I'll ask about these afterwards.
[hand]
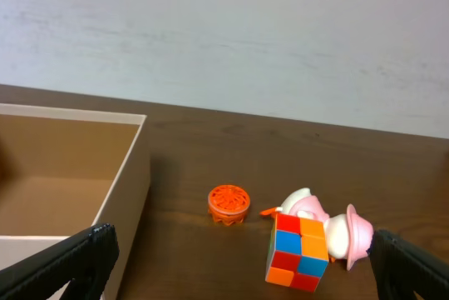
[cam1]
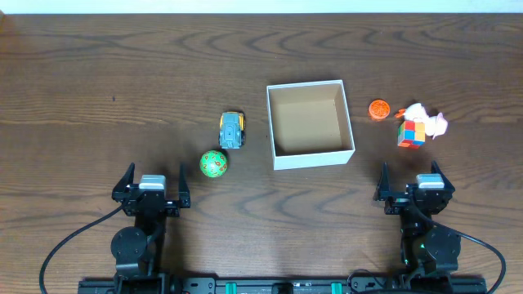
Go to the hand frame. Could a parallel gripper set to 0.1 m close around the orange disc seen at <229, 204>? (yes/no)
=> Yes
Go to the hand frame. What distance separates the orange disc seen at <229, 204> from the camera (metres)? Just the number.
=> 0.326
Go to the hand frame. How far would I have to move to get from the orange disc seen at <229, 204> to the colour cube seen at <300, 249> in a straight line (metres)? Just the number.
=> 0.108
